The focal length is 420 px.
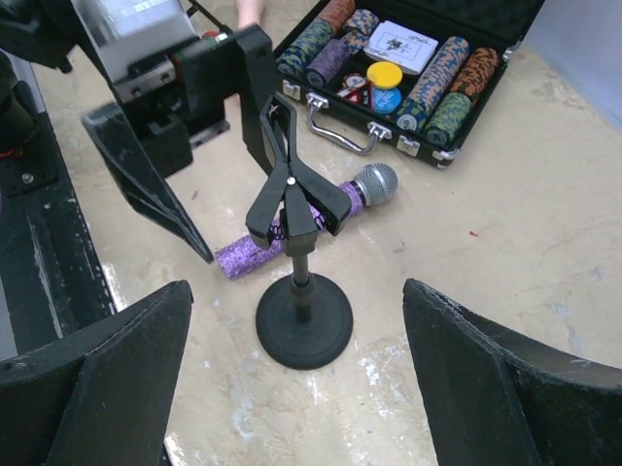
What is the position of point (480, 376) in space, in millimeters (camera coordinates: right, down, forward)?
(35, 30, 88)

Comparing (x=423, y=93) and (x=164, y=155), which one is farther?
(x=423, y=93)

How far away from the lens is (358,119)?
0.573 metres

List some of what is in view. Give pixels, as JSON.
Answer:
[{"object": "glittery purple microphone", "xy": [253, 254]}]

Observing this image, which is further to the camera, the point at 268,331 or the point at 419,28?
the point at 419,28

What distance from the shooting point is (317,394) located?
44.8 cm

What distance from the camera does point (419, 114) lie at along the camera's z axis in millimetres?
558

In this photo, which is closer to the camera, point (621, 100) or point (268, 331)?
point (268, 331)

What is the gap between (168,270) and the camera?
50.7 cm

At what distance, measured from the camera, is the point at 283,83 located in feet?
1.929

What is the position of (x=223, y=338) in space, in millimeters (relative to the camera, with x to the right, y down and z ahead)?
(-100, 119, 473)

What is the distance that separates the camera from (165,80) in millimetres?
257

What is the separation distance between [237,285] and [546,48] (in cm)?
59.5

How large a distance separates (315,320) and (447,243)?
0.192m

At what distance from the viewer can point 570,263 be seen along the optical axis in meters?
0.513

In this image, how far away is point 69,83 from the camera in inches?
25.00

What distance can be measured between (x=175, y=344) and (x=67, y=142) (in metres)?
0.574

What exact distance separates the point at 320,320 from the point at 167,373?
1.167 ft
